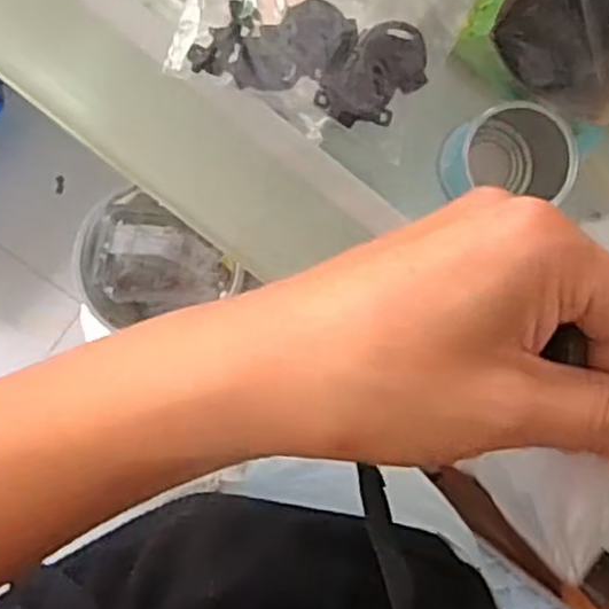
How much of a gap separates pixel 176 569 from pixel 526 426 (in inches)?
9.13

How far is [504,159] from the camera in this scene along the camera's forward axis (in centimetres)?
65.7

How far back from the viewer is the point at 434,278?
173 millimetres

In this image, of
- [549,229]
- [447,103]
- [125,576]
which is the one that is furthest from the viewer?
[447,103]

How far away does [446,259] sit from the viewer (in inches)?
6.87

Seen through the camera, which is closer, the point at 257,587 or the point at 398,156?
the point at 257,587

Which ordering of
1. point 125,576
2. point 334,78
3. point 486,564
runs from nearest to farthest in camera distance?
point 334,78
point 125,576
point 486,564

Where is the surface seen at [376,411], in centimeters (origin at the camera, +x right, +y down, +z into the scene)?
(1.6, 2.3, 17.2)

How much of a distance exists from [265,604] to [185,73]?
0.23 meters

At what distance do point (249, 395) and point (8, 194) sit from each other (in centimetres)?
112.9

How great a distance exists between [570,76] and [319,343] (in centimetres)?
49.3

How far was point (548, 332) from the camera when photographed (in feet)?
0.60

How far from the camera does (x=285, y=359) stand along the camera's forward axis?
6.85 inches

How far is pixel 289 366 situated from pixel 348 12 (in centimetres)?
21.4

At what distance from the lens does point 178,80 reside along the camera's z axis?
35.1 centimetres

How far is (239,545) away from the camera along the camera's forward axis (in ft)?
1.21

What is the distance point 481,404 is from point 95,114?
252 mm

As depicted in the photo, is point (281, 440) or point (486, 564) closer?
point (281, 440)

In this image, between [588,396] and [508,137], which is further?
[508,137]

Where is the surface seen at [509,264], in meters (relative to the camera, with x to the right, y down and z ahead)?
(0.045, -0.009, 0.171)

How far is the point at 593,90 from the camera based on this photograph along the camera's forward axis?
0.60 metres

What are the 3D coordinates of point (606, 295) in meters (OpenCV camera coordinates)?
(0.069, -0.002, 0.179)

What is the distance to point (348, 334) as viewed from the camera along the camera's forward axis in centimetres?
17.3
